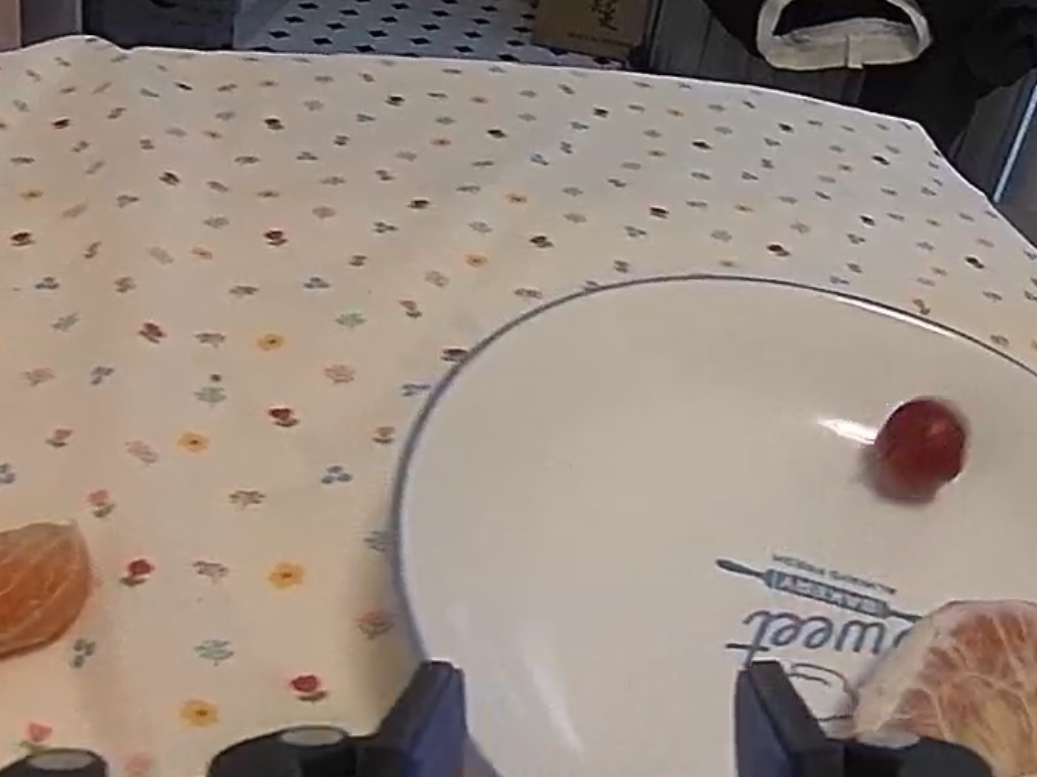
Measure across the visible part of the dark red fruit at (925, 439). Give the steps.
True span ≈ 3.0 cm
Edges: (888, 496), (949, 405)
Apparent span = sqrt((949 - 888)^2 + (496 - 405)^2) = 110 px
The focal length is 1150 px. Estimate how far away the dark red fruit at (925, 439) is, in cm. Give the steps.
Depth = focal length * true span / apparent span = 1150 * 3.0 / 110 = 31.4 cm
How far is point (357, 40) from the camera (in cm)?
229.0
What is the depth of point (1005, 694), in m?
0.237
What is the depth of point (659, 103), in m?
0.503
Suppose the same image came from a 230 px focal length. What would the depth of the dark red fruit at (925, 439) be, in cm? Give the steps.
Depth = focal length * true span / apparent span = 230 * 3.0 / 110 = 6.3 cm
